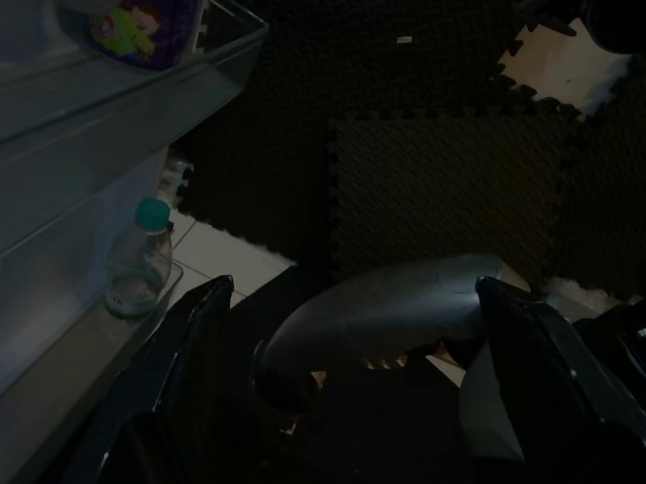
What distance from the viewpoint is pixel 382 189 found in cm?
89.4

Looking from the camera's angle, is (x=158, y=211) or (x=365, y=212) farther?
(x=365, y=212)

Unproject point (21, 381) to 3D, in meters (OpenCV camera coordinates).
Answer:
(-0.314, 0.141, 0.407)

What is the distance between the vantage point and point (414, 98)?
82.7 centimetres

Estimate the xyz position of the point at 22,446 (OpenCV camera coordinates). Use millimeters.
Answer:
(-290, 192, 379)

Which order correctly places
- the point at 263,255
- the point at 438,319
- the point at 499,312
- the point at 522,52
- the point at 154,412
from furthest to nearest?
1. the point at 263,255
2. the point at 522,52
3. the point at 438,319
4. the point at 499,312
5. the point at 154,412

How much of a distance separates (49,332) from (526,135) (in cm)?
84.8

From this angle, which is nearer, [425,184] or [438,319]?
[438,319]

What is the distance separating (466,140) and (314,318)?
56.7cm

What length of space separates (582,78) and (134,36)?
2.648 ft

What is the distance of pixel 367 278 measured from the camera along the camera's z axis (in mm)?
413

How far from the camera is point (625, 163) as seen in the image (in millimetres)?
792

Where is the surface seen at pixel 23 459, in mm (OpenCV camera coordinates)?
(-285, 202, 373)

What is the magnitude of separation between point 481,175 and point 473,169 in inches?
0.85

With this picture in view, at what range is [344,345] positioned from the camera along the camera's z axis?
0.409 meters

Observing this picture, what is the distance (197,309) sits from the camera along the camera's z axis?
0.287ft

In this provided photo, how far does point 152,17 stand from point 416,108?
0.662 metres

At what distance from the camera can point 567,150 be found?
80.0cm

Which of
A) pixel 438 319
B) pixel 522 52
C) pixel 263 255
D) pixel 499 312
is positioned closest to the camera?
pixel 499 312

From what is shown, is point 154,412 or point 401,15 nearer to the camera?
point 154,412

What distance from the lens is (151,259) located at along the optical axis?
1.420 feet

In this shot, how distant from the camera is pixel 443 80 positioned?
0.802 m
